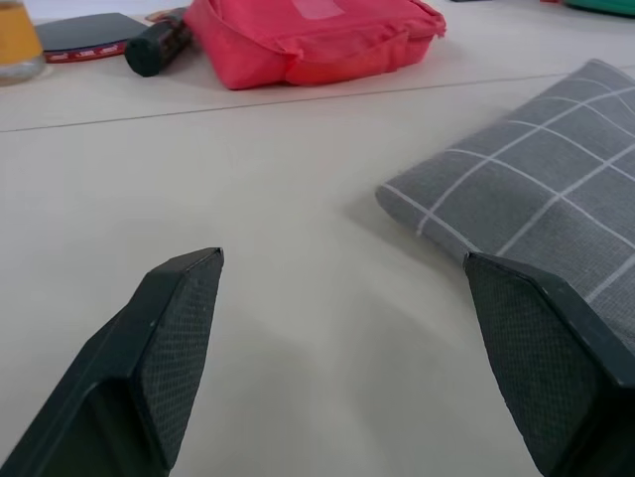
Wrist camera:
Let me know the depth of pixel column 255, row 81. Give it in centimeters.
The depth is 31.3 centimeters.
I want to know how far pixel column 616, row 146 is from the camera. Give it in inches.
Close to 7.5 inches.
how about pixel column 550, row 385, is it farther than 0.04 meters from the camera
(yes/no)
yes
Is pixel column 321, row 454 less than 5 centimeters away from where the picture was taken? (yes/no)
no
